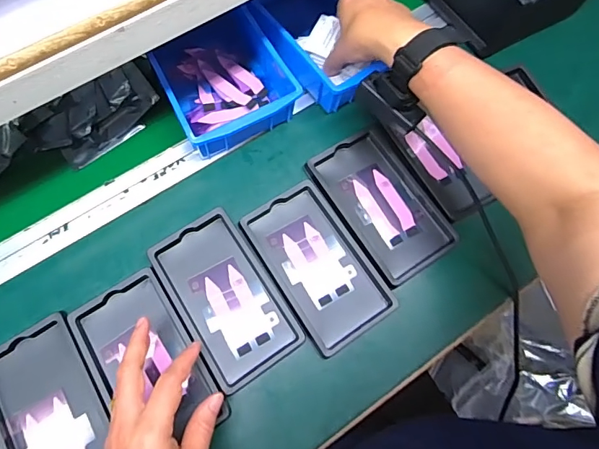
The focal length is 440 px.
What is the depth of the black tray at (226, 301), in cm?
45.1
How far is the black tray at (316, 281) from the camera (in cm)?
46.4
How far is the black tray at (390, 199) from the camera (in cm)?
49.1
